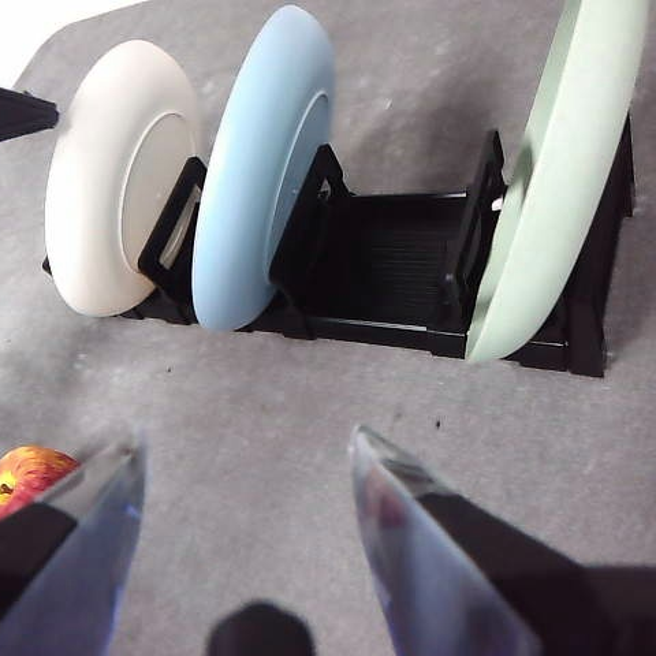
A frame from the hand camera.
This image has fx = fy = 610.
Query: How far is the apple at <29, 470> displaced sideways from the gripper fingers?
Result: Left: 5.8 inches
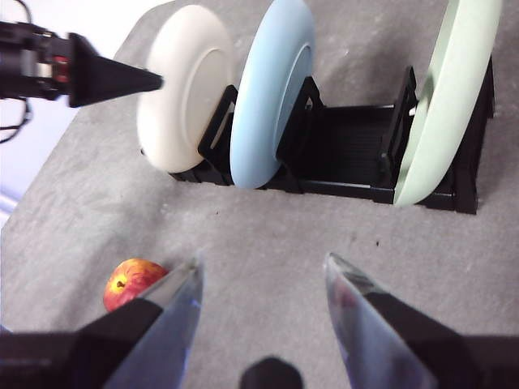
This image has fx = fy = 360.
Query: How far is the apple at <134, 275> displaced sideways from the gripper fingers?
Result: Left: 5.8 inches
